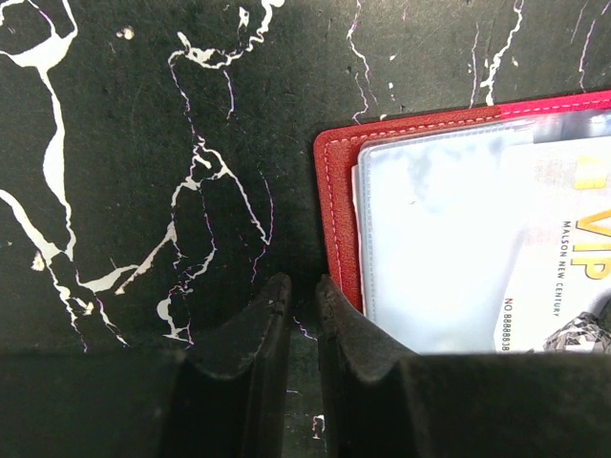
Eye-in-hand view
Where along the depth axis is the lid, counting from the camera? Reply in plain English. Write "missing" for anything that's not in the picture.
missing
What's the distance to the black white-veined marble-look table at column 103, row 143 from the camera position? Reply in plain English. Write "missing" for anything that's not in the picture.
Measured from the camera, the black white-veined marble-look table at column 103, row 143 is 12.5 centimeters away.
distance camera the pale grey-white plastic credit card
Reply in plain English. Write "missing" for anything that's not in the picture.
The z-distance from the camera to the pale grey-white plastic credit card is 13.3 centimeters.
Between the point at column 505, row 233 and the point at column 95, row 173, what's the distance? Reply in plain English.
The 3D distance between the point at column 505, row 233 and the point at column 95, row 173 comes to 13.2 centimeters.
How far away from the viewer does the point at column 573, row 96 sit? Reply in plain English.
The z-distance from the camera to the point at column 573, row 96 is 12.4 centimeters.
